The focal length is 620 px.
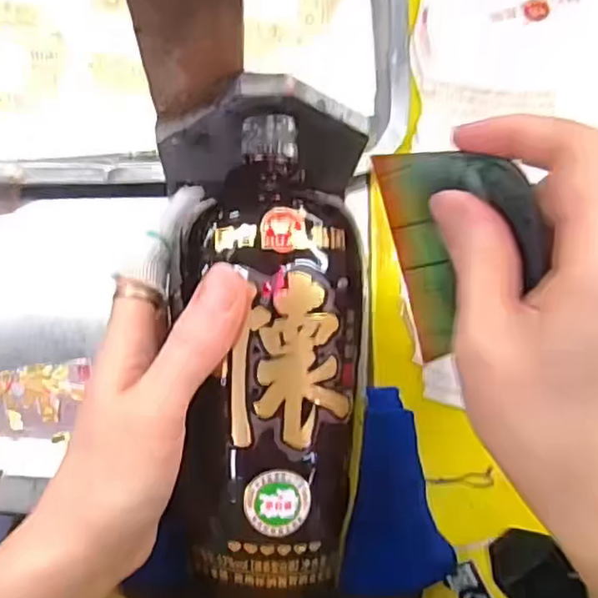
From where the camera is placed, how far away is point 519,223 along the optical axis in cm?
24.6

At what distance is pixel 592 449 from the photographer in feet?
0.697

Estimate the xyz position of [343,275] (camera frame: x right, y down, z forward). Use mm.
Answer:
(15, -8, 248)

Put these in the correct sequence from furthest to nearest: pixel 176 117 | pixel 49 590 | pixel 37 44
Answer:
pixel 37 44, pixel 176 117, pixel 49 590

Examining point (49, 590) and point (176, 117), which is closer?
point (49, 590)

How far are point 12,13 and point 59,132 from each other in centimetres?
8.7

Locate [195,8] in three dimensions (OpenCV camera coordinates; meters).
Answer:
(-0.037, -0.099, 0.218)

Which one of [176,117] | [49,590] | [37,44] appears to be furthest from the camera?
[37,44]

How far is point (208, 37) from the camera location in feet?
0.760

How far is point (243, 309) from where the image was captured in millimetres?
230

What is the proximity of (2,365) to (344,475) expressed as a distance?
0.712 feet

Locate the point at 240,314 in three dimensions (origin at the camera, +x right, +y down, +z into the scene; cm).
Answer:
(-2.3, 0.6, 23.0)

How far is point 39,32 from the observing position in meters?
0.383

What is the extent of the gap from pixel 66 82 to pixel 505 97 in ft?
0.873

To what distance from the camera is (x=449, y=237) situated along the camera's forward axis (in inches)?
9.85

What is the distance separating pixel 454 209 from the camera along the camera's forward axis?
9.71 inches

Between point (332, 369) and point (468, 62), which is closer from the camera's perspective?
point (332, 369)

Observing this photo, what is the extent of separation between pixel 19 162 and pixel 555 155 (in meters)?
0.286

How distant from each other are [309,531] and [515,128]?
0.173m

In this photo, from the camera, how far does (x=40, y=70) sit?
14.91 inches

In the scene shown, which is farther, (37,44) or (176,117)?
(37,44)

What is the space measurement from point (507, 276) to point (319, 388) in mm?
78

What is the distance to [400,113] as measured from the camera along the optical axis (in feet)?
1.257
